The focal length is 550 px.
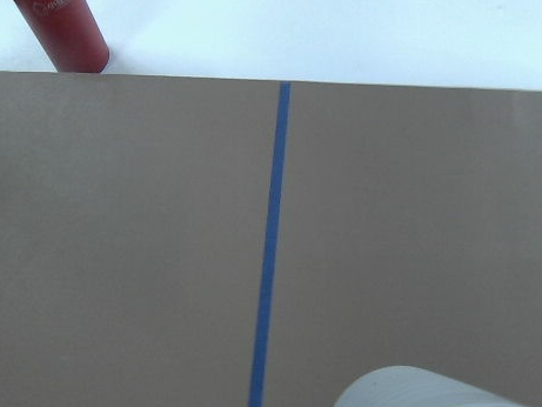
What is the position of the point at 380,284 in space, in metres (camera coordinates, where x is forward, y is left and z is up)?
(0.426, -0.086, -0.064)

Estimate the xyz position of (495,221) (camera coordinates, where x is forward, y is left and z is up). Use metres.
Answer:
(0.442, -0.185, -0.015)

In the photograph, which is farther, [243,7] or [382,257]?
[243,7]

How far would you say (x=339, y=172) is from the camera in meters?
0.47

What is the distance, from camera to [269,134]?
0.48m

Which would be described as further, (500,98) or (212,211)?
(500,98)

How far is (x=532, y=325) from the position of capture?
40.7cm

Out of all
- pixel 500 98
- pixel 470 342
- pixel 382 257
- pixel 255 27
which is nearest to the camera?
pixel 470 342

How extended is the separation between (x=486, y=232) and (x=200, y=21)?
427 mm

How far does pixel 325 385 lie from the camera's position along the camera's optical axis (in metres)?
0.40

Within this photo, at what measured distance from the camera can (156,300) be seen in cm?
42.8

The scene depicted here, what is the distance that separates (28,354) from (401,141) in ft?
1.14

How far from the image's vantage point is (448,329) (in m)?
0.41

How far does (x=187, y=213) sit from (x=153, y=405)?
15.2 centimetres

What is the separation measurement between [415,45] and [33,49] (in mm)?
443

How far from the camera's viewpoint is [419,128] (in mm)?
480

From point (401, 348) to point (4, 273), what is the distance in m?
0.32

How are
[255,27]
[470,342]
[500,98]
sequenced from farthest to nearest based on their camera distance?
[255,27], [500,98], [470,342]

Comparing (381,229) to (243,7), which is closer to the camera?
(381,229)

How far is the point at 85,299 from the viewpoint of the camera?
1.415 ft

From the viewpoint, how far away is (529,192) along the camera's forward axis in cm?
45.1

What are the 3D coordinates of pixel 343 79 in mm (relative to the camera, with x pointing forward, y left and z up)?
(632, -84, 143)

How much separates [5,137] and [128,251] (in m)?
0.16
